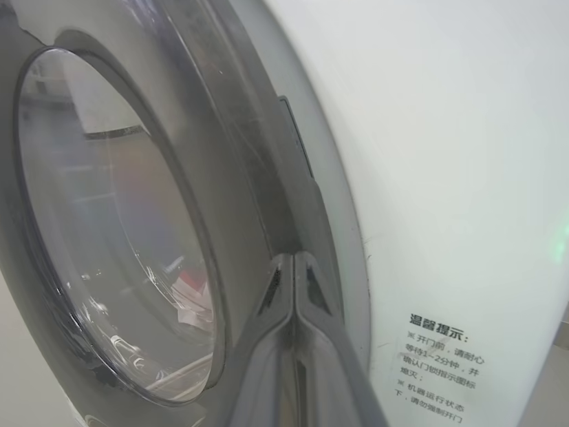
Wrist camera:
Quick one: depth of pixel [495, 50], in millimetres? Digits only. 77
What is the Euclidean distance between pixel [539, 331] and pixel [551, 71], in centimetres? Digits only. 6.9
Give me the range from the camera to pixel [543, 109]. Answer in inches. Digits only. 3.0
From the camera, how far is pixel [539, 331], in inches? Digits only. 3.6
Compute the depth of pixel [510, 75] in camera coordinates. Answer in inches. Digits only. 3.1
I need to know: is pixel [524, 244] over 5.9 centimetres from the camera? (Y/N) Y
